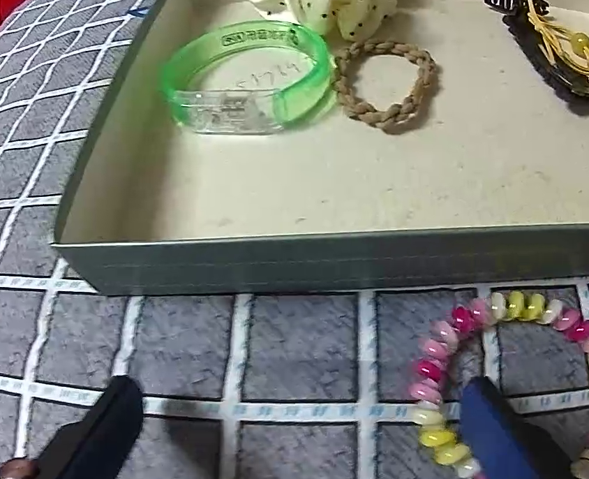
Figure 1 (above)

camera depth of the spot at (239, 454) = 4.4 in
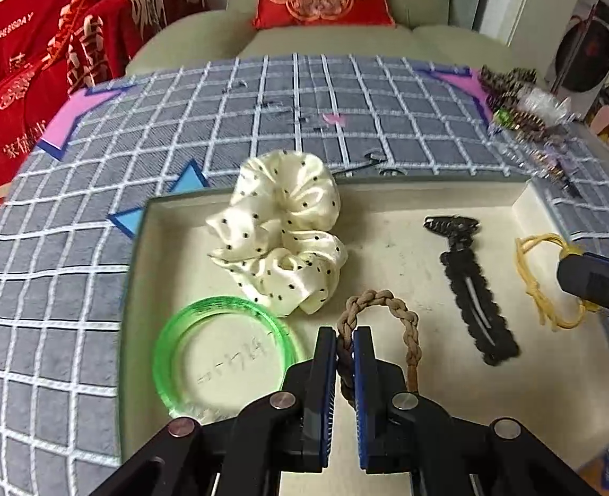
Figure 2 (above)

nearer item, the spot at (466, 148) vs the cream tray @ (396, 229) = The cream tray @ (396, 229)
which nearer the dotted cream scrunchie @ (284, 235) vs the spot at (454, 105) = The dotted cream scrunchie @ (284, 235)
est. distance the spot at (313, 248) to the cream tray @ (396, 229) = 2.9 in
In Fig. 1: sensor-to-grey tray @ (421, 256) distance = 4.5 in
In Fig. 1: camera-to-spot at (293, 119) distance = 6.8 in
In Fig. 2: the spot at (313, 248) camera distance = 6.9 in
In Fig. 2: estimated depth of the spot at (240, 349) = 6.8 in
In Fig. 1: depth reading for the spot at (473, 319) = 4.8 in
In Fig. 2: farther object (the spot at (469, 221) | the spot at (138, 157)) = The spot at (138, 157)
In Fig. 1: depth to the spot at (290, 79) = 7.5 in
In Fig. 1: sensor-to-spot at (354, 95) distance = 6.9 in
